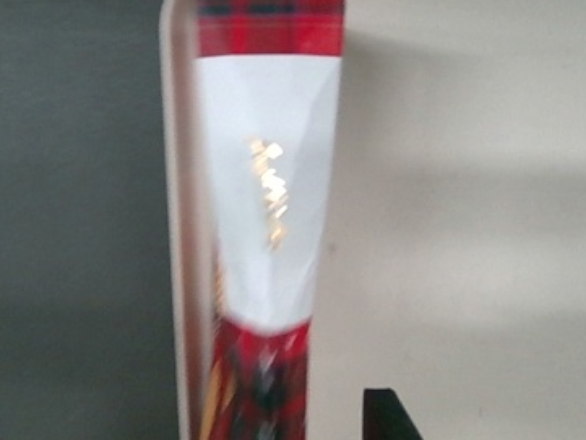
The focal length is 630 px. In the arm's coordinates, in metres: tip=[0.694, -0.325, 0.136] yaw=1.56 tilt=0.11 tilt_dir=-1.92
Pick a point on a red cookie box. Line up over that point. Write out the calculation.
Red cookie box: at (262, 283)
Going straight down, the gripper lands at: (219, 277)
Offset right in the picture: about 0.023 m
Offset up in the picture: about 0.028 m
Picture right, in the arm's axes = (cos(yaw), sin(yaw)) = (cos(1.56), sin(1.56)) = (0.011, 1.000)
Picture up, in the arm's axes = (-sin(yaw), cos(yaw)) = (-1.000, 0.011)
Move = offset right * picture right + offset up * picture up = 0.023 * (0.011, 1.000) + 0.028 * (-1.000, 0.011) = (-0.028, 0.023) m
Goal = tip + move = (0.694, -0.325) + (-0.028, 0.023) = (0.666, -0.302) m
Distance to move = sqrt((-0.028)^2 + 0.023^2) = 0.036 m
Lined up already (within 0.02 m)? 0.036 >= 0.02, so no
